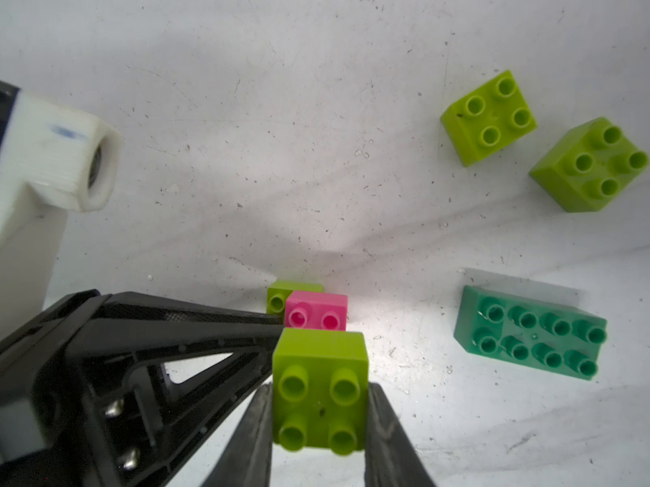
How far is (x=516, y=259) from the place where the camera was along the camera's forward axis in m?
0.160

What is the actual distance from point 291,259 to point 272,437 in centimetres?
10.1

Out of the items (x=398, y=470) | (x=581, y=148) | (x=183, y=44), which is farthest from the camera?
(x=183, y=44)

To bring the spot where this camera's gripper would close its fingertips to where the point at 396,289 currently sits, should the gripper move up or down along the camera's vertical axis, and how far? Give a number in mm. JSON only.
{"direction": "up", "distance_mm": 24}

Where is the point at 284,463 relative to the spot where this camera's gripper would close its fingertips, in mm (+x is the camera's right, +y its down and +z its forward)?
(-27, 87, 88)

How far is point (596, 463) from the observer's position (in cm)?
16.0

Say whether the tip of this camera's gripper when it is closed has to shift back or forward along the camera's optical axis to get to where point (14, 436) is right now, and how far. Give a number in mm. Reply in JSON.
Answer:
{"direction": "back", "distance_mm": 25}

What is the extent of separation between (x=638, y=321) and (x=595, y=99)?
11.7 centimetres

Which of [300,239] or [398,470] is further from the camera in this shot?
[300,239]

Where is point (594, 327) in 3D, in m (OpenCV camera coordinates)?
(0.132, 0.038, 0.135)

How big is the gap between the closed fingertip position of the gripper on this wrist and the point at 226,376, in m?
0.061

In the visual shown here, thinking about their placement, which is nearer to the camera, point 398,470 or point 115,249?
point 398,470

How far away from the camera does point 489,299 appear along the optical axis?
0.475ft

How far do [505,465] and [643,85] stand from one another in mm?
214

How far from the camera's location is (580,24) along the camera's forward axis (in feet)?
0.492

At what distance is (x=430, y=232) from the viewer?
6.49 inches

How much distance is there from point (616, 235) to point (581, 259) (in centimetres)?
2.1

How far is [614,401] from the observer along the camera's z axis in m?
0.158

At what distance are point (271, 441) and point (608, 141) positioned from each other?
19.4cm

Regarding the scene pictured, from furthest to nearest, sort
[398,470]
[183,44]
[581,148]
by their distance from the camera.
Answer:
[183,44], [581,148], [398,470]

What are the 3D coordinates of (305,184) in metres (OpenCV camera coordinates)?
(-0.012, -0.034, 0.172)

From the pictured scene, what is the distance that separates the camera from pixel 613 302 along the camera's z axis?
0.509 feet

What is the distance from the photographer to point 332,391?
0.283 ft

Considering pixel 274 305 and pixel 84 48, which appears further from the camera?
pixel 84 48

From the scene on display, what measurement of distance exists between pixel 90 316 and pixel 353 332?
0.105 metres

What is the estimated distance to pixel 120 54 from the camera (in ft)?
0.597

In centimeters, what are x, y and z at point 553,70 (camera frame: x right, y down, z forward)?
(12.7, -9.0, 15.3)
